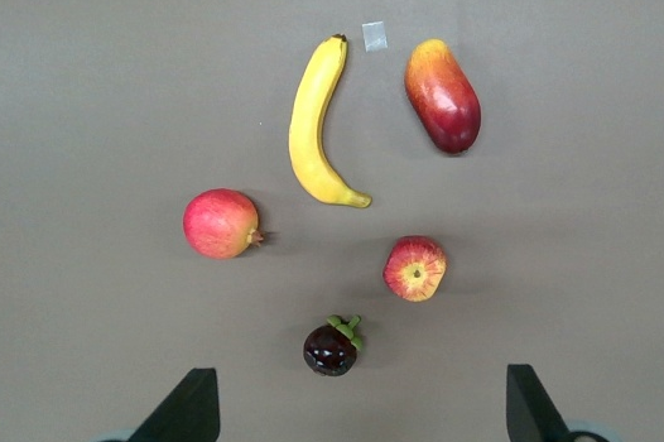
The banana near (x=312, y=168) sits 533 mm from the camera.
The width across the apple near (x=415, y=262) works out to 58 mm.
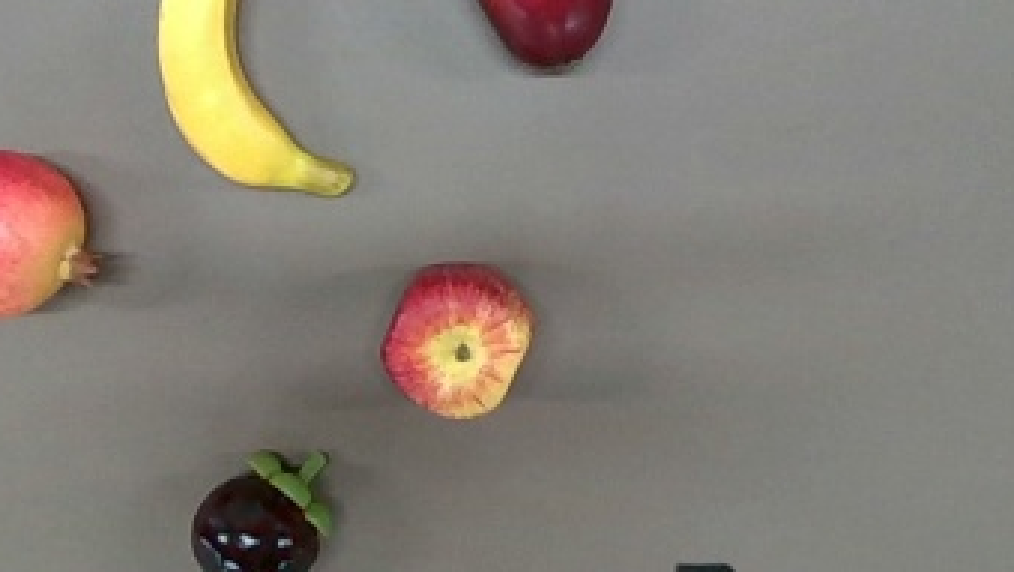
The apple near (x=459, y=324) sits 514 mm from the camera.
